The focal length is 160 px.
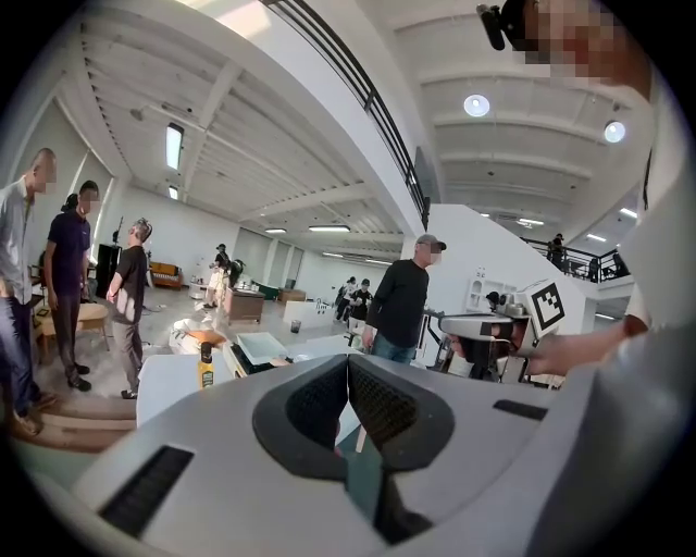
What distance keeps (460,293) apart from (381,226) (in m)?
2.307

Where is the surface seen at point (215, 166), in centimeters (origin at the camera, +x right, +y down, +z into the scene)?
(-232.3, -194.3, 213.4)

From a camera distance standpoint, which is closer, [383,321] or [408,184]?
[383,321]

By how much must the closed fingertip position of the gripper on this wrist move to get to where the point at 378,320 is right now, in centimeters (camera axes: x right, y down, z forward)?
(26.0, 31.5, 120.5)

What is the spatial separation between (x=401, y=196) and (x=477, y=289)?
2.530 meters

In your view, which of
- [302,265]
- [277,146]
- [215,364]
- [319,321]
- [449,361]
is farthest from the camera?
[302,265]

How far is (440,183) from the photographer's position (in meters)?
4.796

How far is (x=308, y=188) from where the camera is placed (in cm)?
263.3

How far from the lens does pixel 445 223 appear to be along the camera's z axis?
360.3 centimetres

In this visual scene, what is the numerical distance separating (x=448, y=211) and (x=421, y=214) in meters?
0.710

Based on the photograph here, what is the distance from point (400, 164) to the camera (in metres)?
2.455

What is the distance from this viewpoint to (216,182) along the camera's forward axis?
8.842 feet

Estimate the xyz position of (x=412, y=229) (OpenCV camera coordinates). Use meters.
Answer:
(1.184, -0.841, 2.757)

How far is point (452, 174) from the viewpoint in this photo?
4988mm

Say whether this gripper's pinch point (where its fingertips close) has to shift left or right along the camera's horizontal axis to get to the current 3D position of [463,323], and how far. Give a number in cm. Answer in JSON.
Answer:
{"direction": "right", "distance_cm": 15.6}

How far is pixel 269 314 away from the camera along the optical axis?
4.441m

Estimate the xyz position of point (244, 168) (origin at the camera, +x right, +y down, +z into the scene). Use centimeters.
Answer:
(-171.2, -181.0, 219.3)

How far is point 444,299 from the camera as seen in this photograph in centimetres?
328.6

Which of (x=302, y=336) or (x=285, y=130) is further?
(x=302, y=336)

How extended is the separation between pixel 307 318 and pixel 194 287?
379.7cm

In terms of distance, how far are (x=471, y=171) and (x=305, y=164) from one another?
6.117m

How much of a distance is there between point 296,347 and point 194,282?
17.595ft

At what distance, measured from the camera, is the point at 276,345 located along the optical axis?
71.7cm

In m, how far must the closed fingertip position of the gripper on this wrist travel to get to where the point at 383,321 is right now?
1.265

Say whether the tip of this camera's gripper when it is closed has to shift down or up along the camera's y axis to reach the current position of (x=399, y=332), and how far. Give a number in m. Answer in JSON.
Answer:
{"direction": "down", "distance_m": 0.404}

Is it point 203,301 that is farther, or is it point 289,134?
point 203,301

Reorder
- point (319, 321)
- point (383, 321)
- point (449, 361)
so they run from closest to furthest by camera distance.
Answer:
point (383, 321), point (449, 361), point (319, 321)
